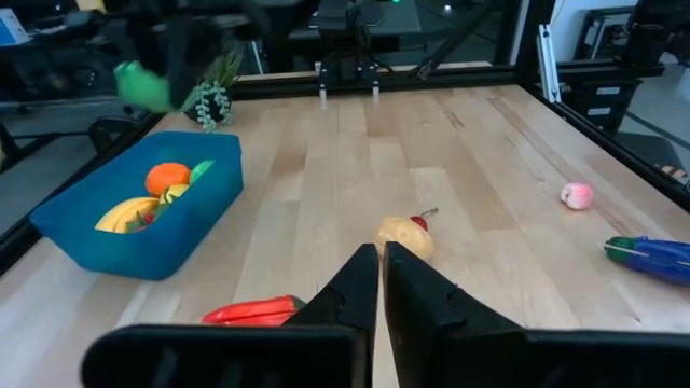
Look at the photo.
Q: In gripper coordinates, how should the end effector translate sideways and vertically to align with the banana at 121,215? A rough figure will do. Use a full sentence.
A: In the gripper frame, pointing the fingers straight at the banana at 121,215 calls for a shift of 25cm to the left and 8cm down.
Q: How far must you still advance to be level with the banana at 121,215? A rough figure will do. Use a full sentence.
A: For the fingertips to be even with the banana at 121,215, the arm must advance 23cm.
